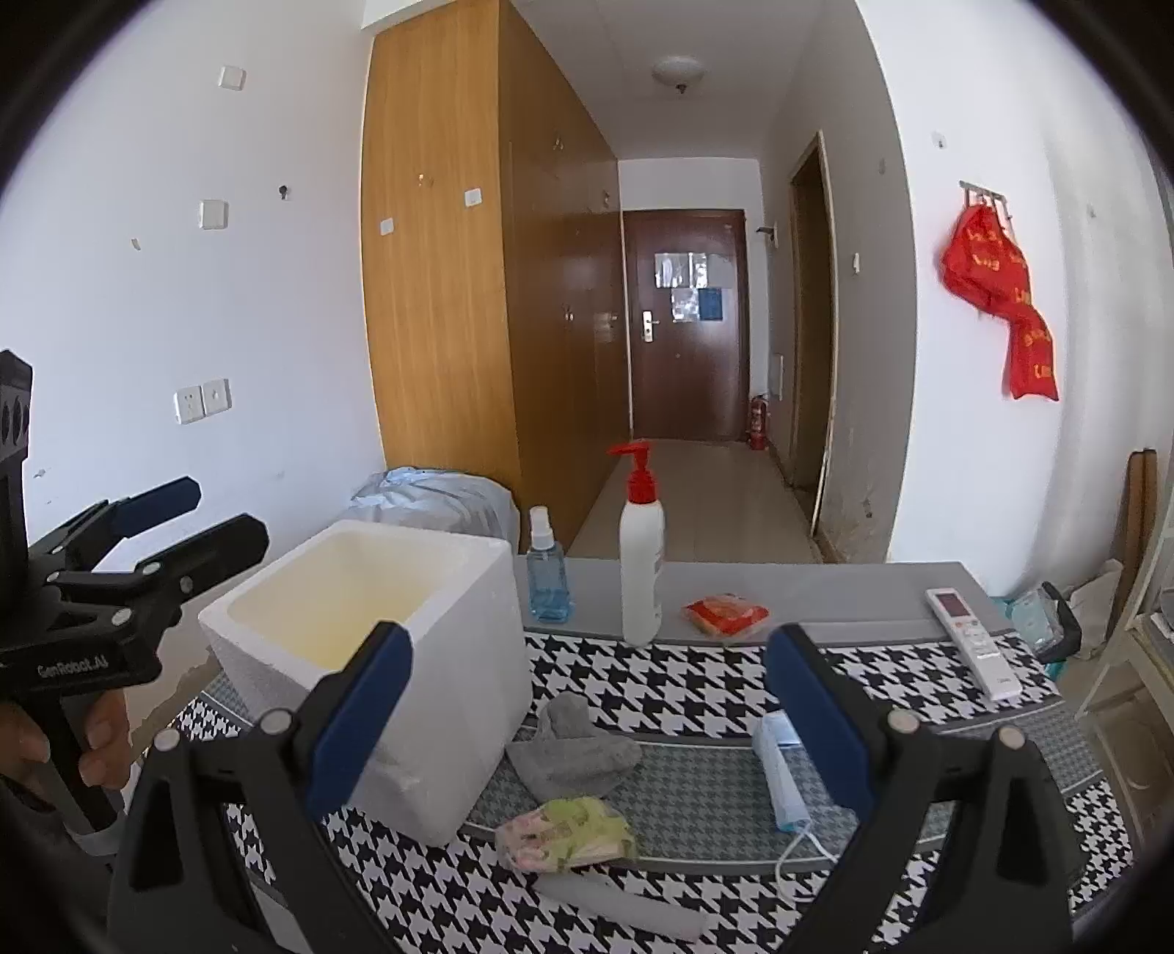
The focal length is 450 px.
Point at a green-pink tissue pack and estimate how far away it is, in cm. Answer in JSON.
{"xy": [565, 836], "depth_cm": 22.1}
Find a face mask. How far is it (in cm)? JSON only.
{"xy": [781, 777], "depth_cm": 23.2}
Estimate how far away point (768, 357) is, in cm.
343.1
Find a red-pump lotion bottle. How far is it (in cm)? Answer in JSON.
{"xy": [640, 544], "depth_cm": 39.4}
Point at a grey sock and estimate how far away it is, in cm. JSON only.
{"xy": [572, 748], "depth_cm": 30.4}
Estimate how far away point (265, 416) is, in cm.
105.9
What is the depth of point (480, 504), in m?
1.424
